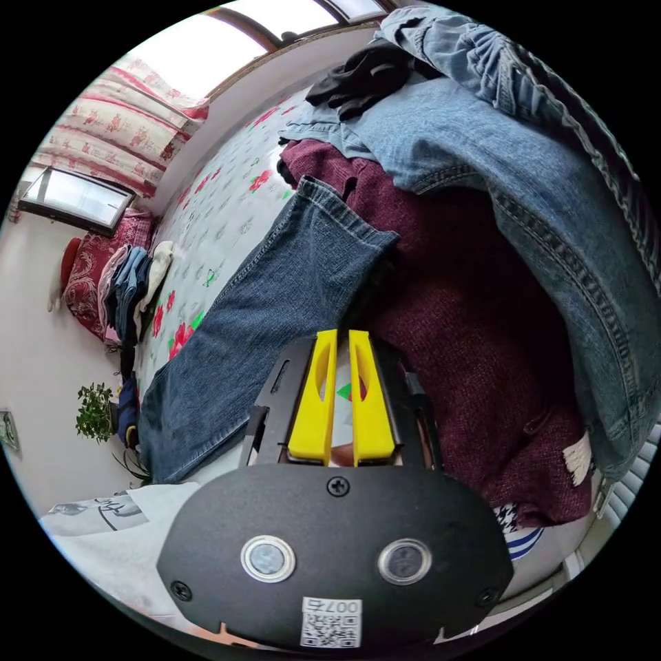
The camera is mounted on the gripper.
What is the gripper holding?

The gripper isn't holding anything.

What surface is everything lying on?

A bed with a floral cover

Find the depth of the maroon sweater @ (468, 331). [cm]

Its depth is about 13.2 cm.

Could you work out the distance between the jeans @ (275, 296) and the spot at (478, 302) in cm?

25.6 cm or so.

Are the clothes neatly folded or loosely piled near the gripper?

They are loosely piled.

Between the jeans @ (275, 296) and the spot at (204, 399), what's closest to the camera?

The jeans @ (275, 296) is closer to the camera.

